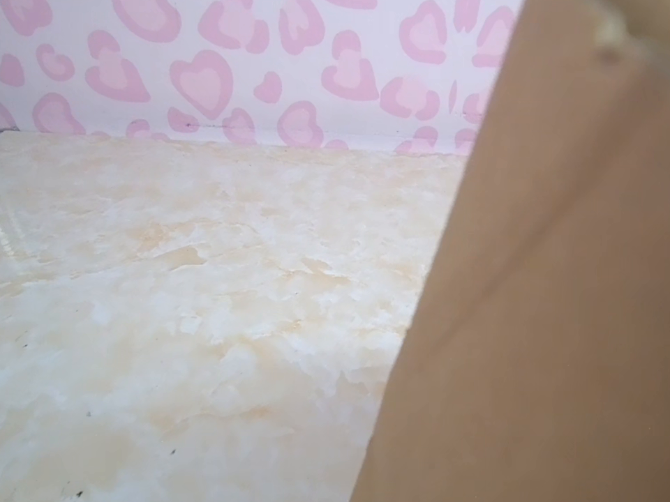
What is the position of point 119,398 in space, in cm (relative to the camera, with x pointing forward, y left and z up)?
(30.2, 13.2, -8.7)

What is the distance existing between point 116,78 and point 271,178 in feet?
0.77

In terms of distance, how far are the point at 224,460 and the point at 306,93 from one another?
43.7 centimetres

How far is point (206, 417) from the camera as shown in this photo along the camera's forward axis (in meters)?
0.29

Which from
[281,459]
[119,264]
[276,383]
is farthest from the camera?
[119,264]

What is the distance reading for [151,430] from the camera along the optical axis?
284mm

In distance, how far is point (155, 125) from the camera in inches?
24.53

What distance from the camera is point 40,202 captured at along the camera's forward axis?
476mm

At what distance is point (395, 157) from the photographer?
22.73 inches

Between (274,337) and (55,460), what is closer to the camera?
(55,460)

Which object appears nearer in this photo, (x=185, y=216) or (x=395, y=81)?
(x=185, y=216)

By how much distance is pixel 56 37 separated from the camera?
574 millimetres

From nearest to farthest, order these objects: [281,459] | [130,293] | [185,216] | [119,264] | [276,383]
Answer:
[281,459], [276,383], [130,293], [119,264], [185,216]

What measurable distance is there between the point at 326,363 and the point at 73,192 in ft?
1.07

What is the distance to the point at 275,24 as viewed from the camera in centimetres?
55.3

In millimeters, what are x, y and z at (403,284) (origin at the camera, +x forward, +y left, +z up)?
(389, -59, -28)

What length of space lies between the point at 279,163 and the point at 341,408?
1.070ft

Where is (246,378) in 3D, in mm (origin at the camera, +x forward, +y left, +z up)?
(314, 58, -80)

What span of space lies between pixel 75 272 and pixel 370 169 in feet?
1.02

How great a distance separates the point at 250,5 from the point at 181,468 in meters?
0.46

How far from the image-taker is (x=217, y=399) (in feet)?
0.99

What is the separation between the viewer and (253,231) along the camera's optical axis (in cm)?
44.6

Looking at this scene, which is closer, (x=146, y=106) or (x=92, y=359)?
(x=92, y=359)
